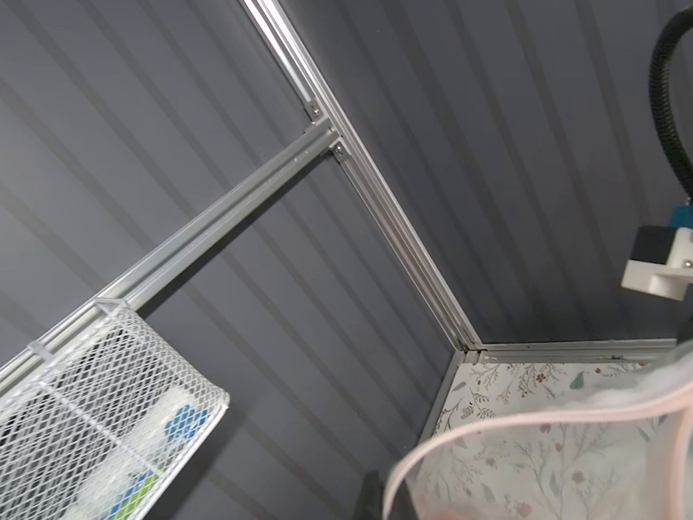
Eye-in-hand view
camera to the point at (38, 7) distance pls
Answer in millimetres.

Its depth is about 374 millimetres.

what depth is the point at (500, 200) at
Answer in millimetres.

Around 510 millimetres.

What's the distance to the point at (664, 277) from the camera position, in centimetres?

23.9 centimetres or so.

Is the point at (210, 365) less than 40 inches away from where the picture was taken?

yes

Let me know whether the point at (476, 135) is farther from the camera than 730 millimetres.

no

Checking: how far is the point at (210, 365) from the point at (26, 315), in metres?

Approximately 0.158 metres.

